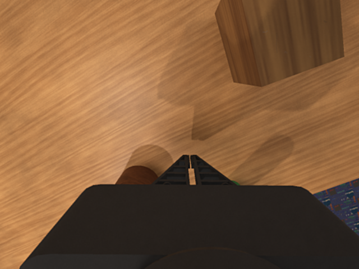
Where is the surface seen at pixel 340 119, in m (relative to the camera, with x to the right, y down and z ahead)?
(0.156, -0.014, 0.165)

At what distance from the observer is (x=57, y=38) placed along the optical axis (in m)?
0.153

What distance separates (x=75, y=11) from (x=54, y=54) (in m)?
0.042

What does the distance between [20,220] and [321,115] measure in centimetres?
37.9

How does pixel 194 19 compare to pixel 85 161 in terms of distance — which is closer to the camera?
pixel 194 19

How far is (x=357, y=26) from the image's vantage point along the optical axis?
0.459 feet

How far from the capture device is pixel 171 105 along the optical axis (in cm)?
16.8

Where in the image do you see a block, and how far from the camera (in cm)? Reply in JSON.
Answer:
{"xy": [278, 37], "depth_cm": 8.9}

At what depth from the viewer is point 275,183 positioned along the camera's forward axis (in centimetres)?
19.2

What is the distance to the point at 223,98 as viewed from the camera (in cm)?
16.4

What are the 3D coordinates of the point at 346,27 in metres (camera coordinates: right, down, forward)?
(0.137, -0.088, 0.140)

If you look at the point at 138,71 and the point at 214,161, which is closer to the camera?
the point at 138,71

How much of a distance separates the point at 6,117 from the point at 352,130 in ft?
1.155

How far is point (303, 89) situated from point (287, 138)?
0.048m

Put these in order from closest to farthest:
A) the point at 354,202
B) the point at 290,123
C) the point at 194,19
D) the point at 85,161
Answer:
the point at 194,19, the point at 290,123, the point at 85,161, the point at 354,202

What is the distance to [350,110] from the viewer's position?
0.162 m

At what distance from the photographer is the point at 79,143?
0.613 feet

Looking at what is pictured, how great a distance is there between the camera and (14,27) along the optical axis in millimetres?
152
